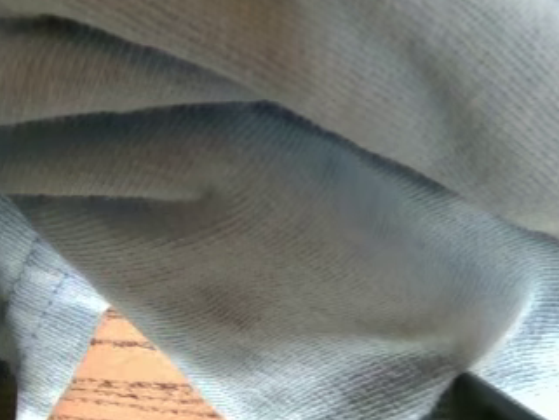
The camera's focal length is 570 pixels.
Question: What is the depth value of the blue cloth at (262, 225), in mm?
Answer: 80

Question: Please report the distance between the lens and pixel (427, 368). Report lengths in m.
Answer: 0.093

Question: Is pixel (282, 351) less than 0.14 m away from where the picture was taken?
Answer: Yep.

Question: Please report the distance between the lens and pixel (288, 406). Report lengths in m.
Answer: 0.094

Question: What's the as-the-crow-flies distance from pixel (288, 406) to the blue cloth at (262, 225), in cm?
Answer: 3.3

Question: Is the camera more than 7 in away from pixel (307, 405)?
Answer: Nope.

